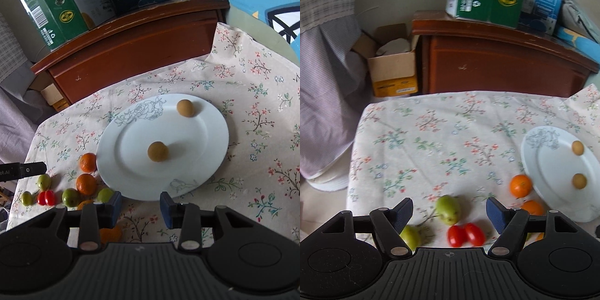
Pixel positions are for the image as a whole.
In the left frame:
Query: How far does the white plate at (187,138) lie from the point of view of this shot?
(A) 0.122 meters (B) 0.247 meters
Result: B
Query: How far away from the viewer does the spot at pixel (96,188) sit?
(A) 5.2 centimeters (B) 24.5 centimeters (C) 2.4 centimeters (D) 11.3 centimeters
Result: B
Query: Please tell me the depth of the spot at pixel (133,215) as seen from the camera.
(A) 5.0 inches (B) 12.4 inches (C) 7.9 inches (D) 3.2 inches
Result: C
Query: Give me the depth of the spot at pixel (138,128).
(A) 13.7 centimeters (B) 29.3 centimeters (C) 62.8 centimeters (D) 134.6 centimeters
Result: B
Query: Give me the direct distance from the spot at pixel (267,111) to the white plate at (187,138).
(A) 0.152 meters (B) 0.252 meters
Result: A
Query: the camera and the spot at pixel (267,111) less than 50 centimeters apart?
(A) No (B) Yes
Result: B
